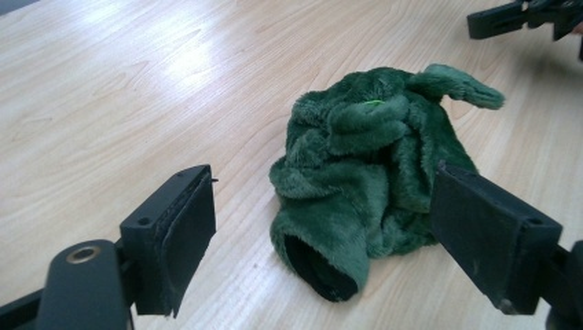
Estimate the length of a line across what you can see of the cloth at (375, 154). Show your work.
Physical span: about 13.7 cm
Opposite edges: (305, 280), (423, 70)
Span in pixels = sqrt((423 - 305)^2 + (280 - 70)^2) = 241 px
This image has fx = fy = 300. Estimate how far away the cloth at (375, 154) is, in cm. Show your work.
Depth = focal length * physical span / span in pixels = 300 * 13.7 / 241 = 17.1 cm
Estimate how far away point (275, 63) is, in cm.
30.1
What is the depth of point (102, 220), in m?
0.20
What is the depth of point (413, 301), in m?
0.18
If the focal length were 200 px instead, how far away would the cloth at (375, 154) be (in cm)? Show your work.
Depth = focal length * physical span / span in pixels = 200 * 13.7 / 241 = 11.4 cm
